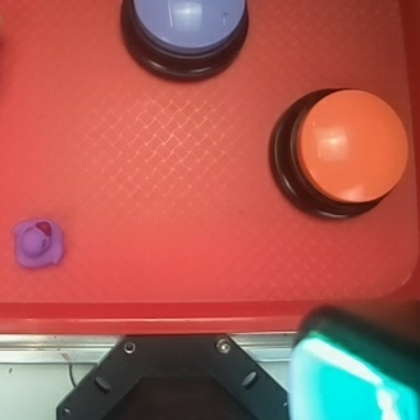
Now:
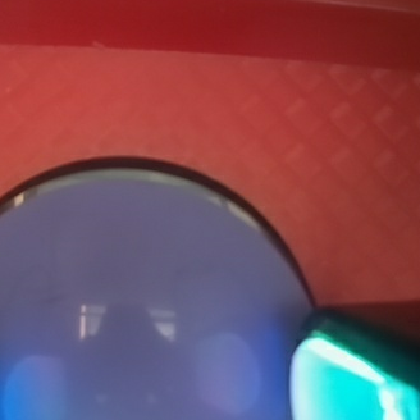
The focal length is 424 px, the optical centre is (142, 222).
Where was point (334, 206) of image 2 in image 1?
out of view
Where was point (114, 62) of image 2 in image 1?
out of view
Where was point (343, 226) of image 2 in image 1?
out of view
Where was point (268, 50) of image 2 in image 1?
out of view
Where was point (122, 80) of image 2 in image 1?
out of view
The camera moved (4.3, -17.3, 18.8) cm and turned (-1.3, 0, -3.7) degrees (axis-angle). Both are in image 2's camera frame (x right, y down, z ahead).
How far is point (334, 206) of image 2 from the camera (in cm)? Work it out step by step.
Same point in image 1: out of view, so can't triangulate
Depth ≈ 10.4 cm
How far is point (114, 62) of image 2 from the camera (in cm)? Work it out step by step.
Same point in image 1: out of view, so can't triangulate
Depth ≈ 10.5 cm
